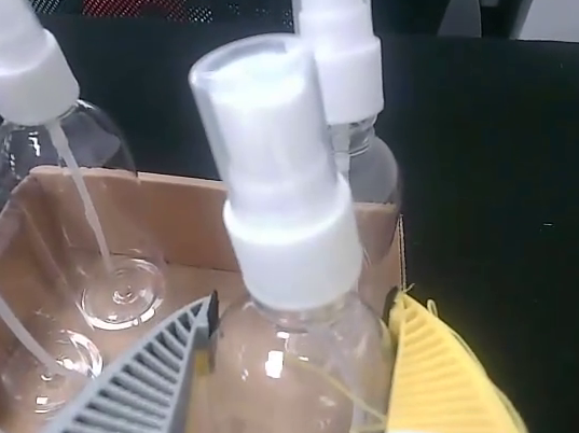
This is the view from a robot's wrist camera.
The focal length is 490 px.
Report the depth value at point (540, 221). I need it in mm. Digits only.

259

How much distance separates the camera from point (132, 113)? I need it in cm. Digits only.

32.6

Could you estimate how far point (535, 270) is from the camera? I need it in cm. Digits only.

23.9

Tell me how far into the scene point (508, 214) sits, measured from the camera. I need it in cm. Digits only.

26.2

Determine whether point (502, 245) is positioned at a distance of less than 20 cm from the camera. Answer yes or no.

no

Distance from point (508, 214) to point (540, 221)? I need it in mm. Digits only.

16

